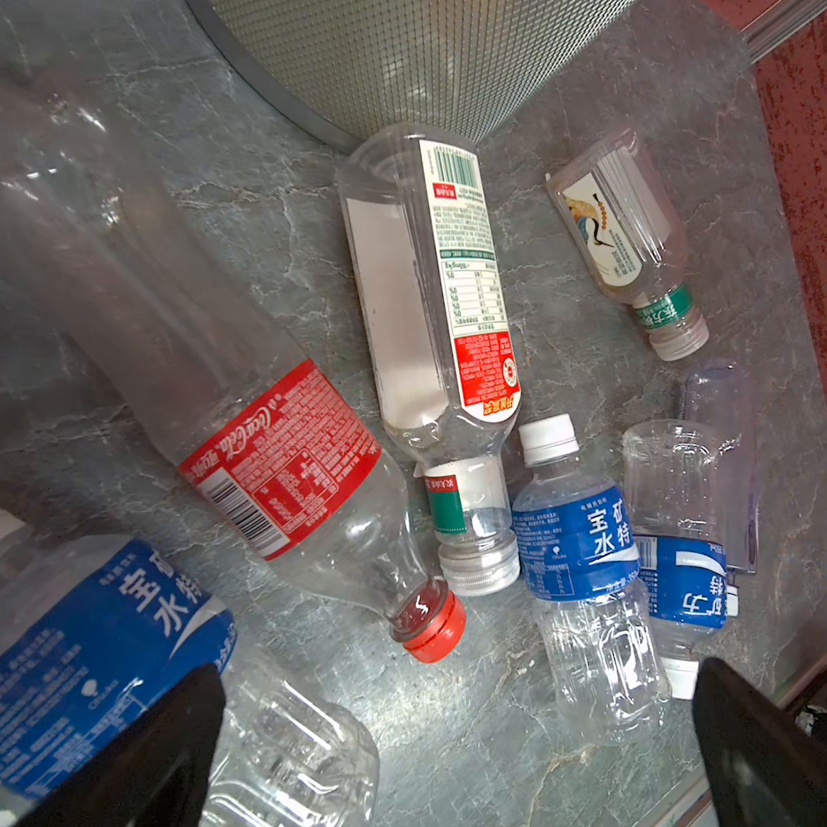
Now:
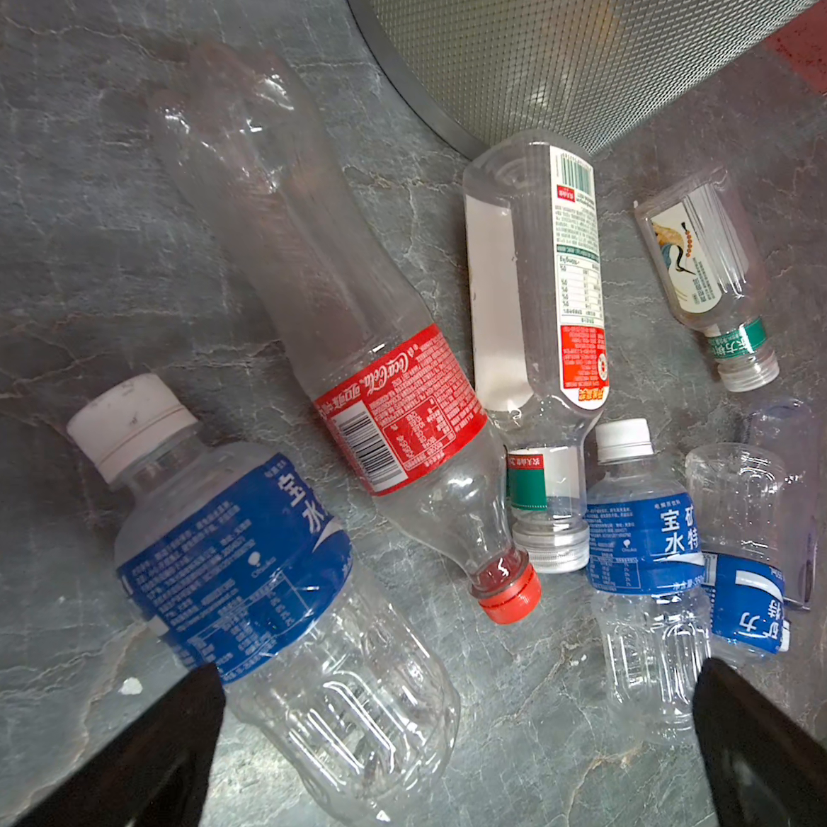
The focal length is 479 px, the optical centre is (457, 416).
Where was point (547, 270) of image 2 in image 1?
[434, 278]
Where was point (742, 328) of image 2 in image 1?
[667, 297]
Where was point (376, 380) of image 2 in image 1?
[234, 443]
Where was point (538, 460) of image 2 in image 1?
[452, 481]
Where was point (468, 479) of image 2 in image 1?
[365, 524]
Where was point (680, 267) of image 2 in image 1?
[598, 240]
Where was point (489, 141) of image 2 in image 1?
[365, 136]
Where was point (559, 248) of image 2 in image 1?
[443, 253]
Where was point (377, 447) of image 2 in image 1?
[251, 513]
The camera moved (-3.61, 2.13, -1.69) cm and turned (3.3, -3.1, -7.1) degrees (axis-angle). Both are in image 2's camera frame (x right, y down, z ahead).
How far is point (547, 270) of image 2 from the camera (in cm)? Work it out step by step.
Match in image 1: (434, 278)
Lens distortion: small, but non-square pixels can throw off triangulation
Estimated depth ≈ 23.2 cm
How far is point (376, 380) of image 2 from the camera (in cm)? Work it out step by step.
Match in image 1: (234, 443)
Lens distortion: small
With the camera's turn undone = (234, 443) rotated by (-3.3, 3.1, 7.1) degrees = (261, 444)
Shift in x = 261 − 376 = -115 px
Pixels from centre = 261 − 457 = -196 px
Depth = (focal length × move right − pixels from centre × move ahead) / shift = (479 × (-3.61) − (-196) × (-1.69)) / (-115) = (-1729.19 − 331.24) / (-115) = -2060.43 / (-115) = 17.9 cm
